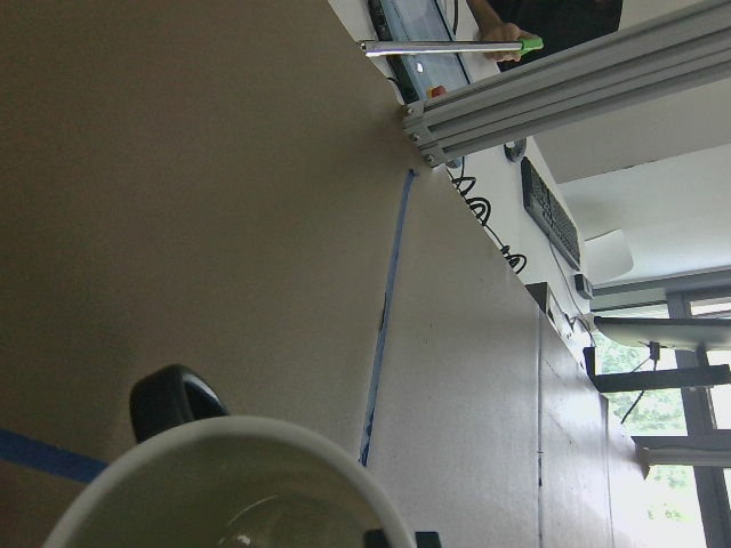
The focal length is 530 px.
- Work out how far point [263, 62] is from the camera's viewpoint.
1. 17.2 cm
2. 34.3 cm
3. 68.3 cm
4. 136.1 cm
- 2
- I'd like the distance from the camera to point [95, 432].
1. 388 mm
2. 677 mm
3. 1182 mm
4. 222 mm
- 4
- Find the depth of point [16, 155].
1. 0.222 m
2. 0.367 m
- 1
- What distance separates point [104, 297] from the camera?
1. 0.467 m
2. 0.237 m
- 2
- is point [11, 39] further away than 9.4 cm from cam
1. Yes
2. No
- 1
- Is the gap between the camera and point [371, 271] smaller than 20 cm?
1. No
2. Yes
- 1
